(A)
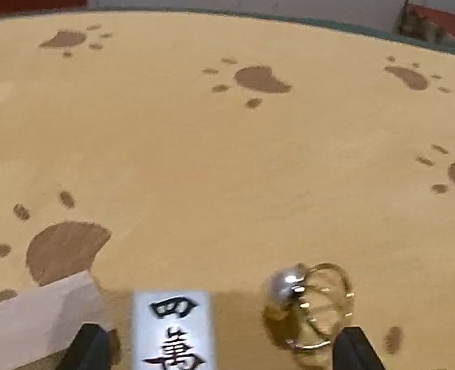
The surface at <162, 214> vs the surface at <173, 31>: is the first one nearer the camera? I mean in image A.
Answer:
Yes.
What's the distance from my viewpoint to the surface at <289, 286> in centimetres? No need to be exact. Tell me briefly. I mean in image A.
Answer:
About 16 centimeters from the camera.
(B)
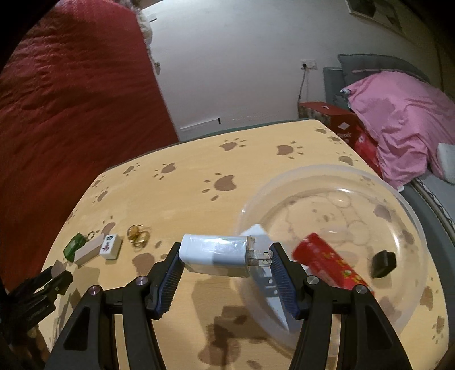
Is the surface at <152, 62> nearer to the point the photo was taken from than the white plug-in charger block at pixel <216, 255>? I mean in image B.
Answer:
No.
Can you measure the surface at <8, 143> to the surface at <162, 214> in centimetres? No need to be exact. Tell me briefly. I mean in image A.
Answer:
Roughly 11 centimeters.
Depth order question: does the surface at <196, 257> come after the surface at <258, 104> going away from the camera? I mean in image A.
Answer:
No.
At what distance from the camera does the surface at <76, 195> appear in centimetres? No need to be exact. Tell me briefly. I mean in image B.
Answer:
I'd say 44 centimeters.
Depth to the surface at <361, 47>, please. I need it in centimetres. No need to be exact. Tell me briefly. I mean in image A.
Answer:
Looks like 39 centimeters.
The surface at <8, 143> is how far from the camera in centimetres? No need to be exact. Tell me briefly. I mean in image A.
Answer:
I'd estimate 23 centimeters.
